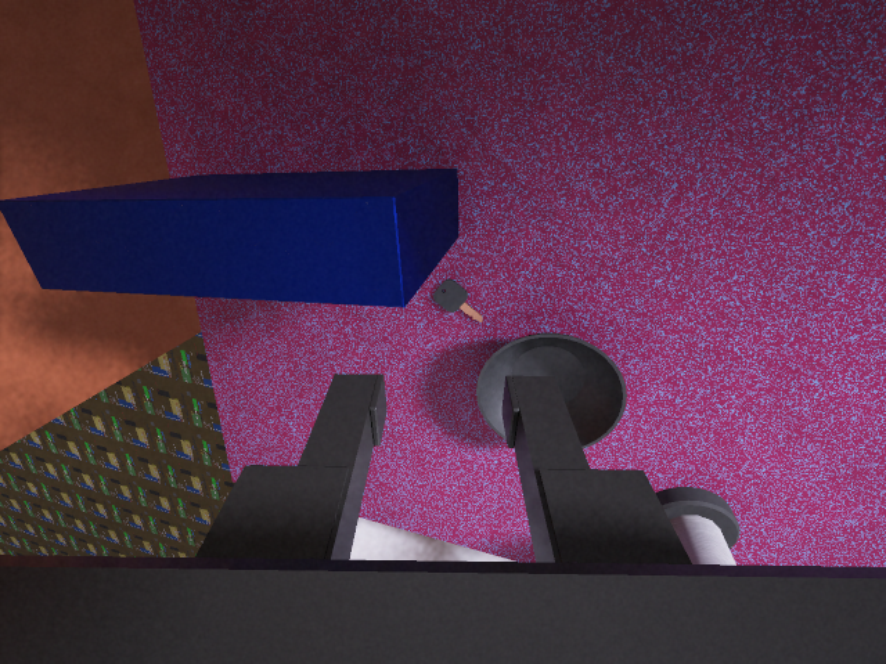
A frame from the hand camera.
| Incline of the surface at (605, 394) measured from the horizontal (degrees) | 53 degrees |
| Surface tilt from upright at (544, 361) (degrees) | 90 degrees |
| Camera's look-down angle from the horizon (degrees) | 60 degrees |
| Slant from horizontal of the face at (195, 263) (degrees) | 0 degrees |
